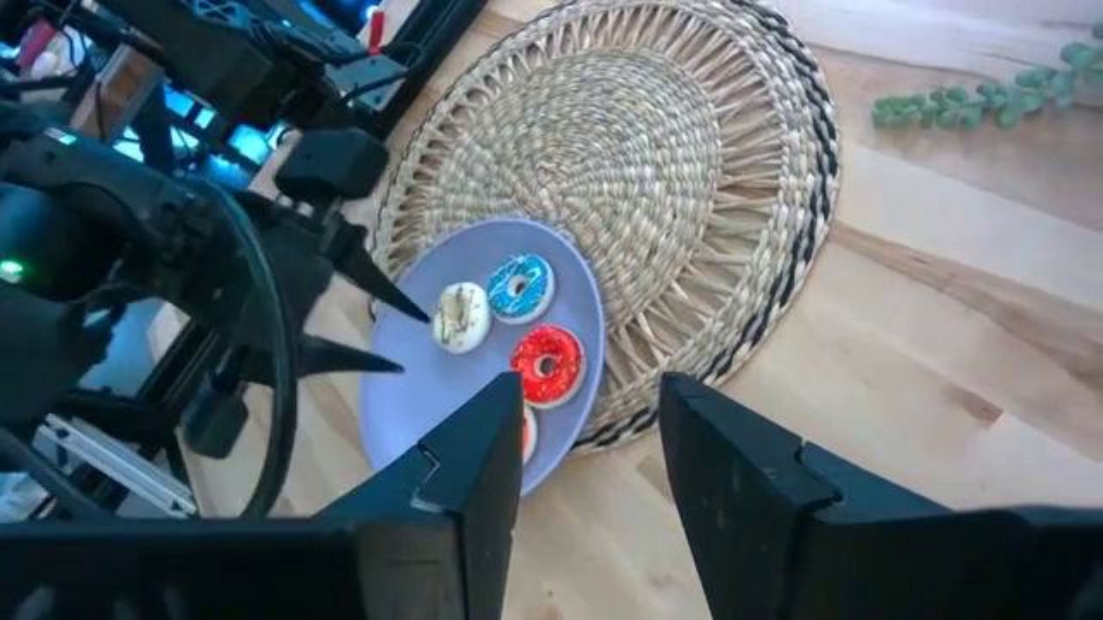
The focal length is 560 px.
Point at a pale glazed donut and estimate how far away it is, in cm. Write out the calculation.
Position in the image: (461, 317)
Edge pixels: (461, 283), (461, 352)
Size in pixels = 352 - 283 = 69 px
Actual size: about 4.8 cm
Distance from the camera = focal length * actual size / size in pixels = 560 * 4.8 / 69 = 39.0 cm
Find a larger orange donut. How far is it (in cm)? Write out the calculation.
Position in the image: (548, 360)
Edge pixels: (534, 330), (565, 399)
Size in pixels = sqrt((565 - 534)^2 + (399 - 330)^2) = 76 px
Actual size: about 4.8 cm
Distance from the camera = focal length * actual size / size in pixels = 560 * 4.8 / 76 = 35.4 cm
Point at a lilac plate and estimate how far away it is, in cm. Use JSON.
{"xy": [407, 402], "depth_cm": 40.2}
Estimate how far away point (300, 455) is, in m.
0.465
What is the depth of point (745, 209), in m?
0.331
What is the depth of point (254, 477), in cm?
48.8
